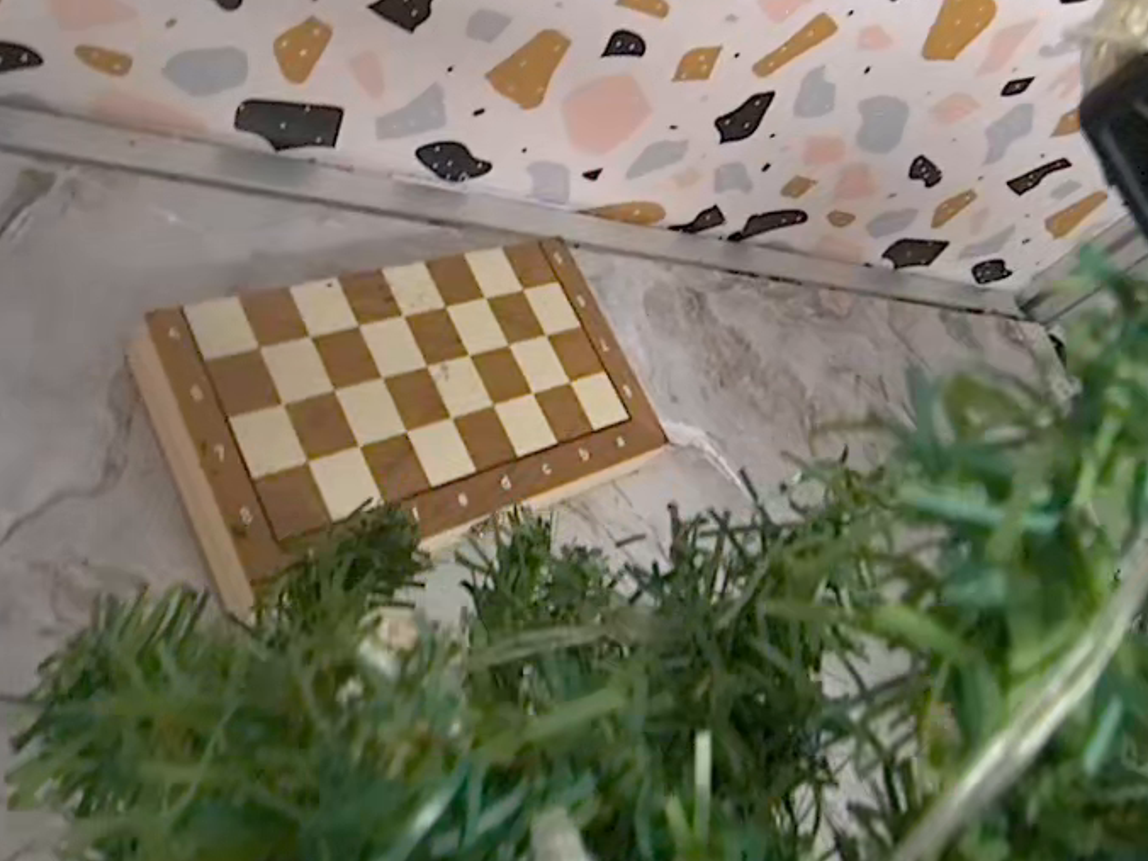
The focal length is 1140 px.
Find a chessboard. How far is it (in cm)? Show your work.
Location: (438, 384)
Opposite edges: (351, 273), (447, 540)
Apparent size = sqrt((447 - 351)^2 + (540 - 273)^2) = 284 px
Real size: about 12.1 cm
Depth = focal length * real size / apparent size = 1140 * 12.1 / 284 = 48.6 cm
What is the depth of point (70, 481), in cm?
44.0
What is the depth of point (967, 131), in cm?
74.0
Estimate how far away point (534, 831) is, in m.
0.120
